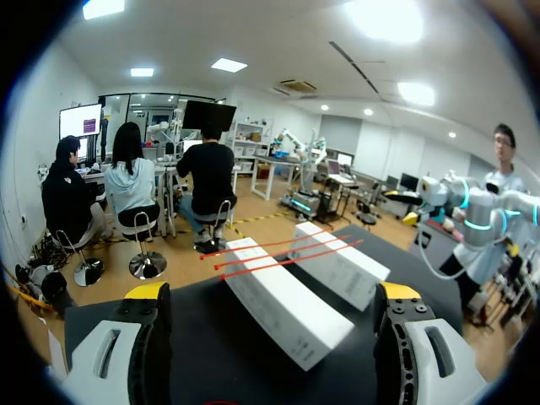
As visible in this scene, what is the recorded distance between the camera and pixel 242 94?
13.474 feet

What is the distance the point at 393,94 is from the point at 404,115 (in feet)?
2.73

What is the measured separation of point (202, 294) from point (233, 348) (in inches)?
5.65

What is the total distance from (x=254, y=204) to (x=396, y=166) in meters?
4.02

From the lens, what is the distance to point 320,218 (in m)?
2.85

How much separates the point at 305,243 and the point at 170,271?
1346 millimetres

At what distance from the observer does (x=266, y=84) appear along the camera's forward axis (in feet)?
12.04

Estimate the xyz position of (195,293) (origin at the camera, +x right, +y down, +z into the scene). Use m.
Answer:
(-0.172, 0.185, 0.333)

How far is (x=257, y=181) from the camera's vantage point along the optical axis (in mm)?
4486

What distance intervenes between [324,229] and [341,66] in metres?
2.67

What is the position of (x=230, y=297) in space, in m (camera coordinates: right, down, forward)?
(-0.095, 0.194, 0.349)

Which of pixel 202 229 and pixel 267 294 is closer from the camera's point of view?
pixel 267 294

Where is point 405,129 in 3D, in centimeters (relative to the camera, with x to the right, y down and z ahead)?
(359.4, -217.2, 356.6)

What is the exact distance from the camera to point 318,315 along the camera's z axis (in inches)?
8.74

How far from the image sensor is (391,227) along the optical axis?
125.80 inches

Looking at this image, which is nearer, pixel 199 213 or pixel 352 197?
pixel 199 213

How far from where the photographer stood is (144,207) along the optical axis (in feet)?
2.97

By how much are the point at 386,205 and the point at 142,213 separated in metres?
5.09

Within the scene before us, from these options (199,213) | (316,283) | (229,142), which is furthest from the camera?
(229,142)

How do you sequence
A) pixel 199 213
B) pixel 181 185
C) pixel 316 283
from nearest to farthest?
1. pixel 316 283
2. pixel 199 213
3. pixel 181 185

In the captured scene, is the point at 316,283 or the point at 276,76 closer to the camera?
the point at 316,283

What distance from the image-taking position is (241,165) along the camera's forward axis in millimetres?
4691

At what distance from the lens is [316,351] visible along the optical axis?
7.32 inches
